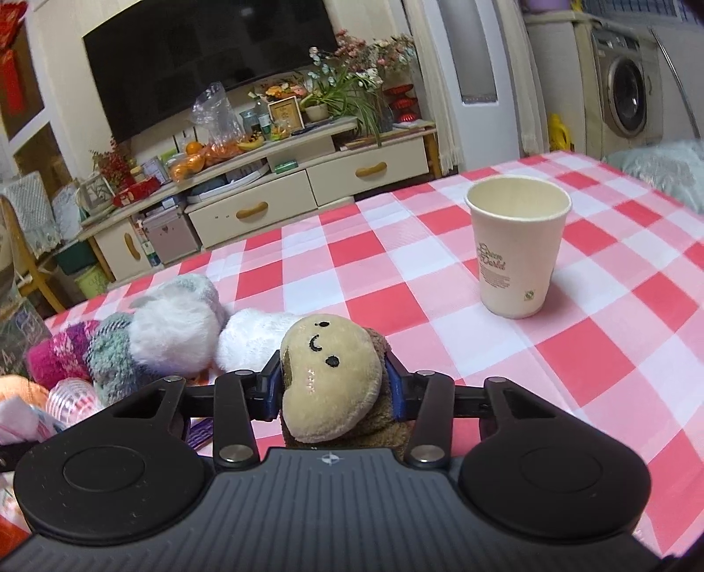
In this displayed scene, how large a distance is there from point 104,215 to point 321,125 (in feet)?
3.450

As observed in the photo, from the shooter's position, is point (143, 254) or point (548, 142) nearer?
point (548, 142)

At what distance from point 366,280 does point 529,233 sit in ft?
0.501

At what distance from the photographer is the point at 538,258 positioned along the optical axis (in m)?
0.167

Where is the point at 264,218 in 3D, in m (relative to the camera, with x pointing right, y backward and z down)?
(-0.286, -1.312, -0.244)

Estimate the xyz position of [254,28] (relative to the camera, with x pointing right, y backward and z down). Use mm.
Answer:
(-348, -1093, -1094)

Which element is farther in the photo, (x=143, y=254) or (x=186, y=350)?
(x=143, y=254)

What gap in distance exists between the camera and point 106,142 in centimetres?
124.8

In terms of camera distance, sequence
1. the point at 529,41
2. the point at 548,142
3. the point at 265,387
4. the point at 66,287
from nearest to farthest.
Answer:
the point at 265,387, the point at 529,41, the point at 548,142, the point at 66,287

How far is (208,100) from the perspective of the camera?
109.8cm

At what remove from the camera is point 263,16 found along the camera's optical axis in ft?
3.505

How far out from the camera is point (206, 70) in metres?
1.157

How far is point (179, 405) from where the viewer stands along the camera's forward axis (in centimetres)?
7.2

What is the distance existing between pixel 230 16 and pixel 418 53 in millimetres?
835

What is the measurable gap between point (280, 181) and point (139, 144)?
0.789 metres

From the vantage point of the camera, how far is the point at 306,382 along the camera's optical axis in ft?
0.315

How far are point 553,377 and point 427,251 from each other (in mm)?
170

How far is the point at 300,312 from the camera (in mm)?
273

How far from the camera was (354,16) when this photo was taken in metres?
1.160

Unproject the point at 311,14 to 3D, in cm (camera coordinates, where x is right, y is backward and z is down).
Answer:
(-10.0, -109.6, -116.4)

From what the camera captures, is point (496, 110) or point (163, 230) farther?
point (163, 230)

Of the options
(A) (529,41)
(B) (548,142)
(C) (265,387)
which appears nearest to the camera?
(C) (265,387)

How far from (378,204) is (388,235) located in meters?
0.082
